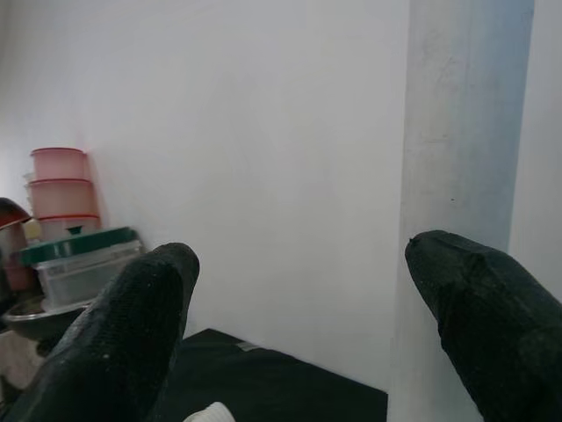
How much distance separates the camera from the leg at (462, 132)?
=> Roughly 3.7in.
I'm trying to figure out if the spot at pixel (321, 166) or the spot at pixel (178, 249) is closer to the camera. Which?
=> It looks like the spot at pixel (178, 249) is nearer.
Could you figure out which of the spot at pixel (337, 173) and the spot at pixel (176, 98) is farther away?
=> That's the spot at pixel (176, 98).
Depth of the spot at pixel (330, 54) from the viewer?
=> Roughly 20.6in from the viewpoint.
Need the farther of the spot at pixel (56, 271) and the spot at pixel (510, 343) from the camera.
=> My answer is the spot at pixel (56, 271).
